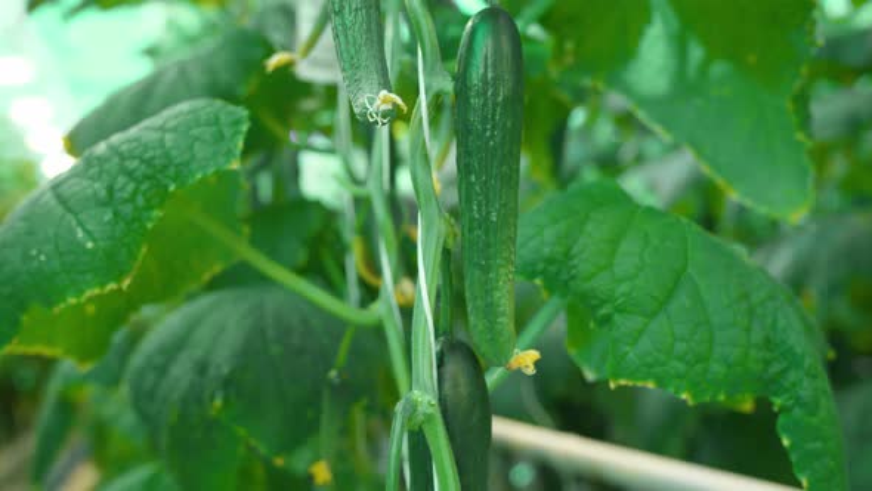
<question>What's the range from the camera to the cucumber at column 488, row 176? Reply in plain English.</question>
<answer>57.9 cm from the camera.</answer>
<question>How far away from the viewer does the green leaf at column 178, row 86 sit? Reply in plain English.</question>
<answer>93.3 cm.</answer>
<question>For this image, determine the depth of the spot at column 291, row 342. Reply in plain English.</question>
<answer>Depth: 86.3 cm.</answer>
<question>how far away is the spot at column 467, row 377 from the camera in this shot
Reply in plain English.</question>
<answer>I'd say 59.4 cm.</answer>
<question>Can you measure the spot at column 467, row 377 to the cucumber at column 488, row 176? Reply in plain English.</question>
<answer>8.9 cm or so.</answer>
